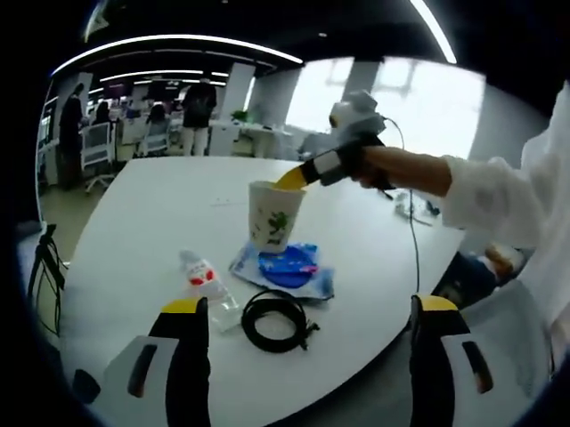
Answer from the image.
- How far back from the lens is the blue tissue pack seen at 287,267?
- 0.391 meters
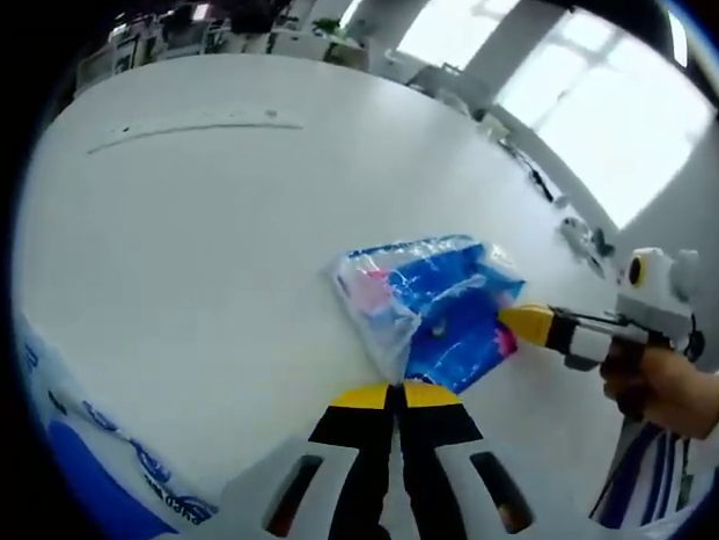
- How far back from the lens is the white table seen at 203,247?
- 0.128 meters
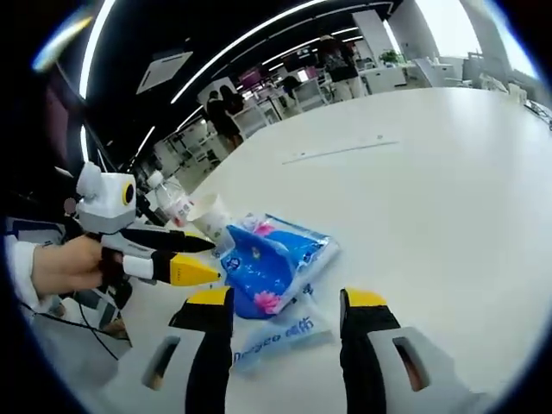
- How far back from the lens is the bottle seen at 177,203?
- 0.294 meters
